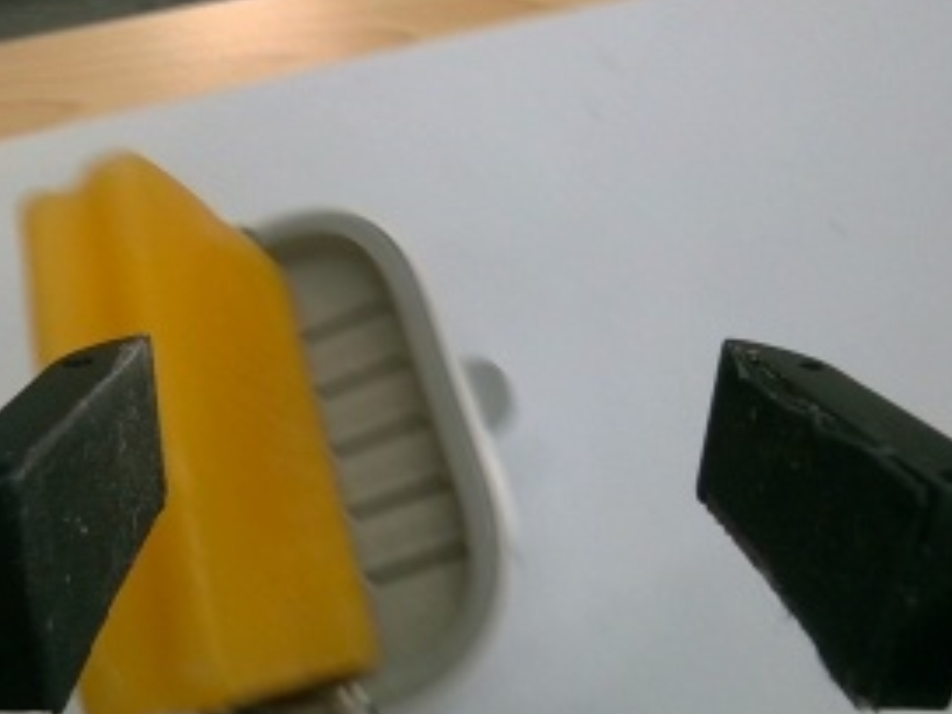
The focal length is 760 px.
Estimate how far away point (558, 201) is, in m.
0.28
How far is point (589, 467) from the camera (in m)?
0.24
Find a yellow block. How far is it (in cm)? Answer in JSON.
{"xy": [239, 624], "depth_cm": 14.0}
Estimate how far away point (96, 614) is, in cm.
8.7
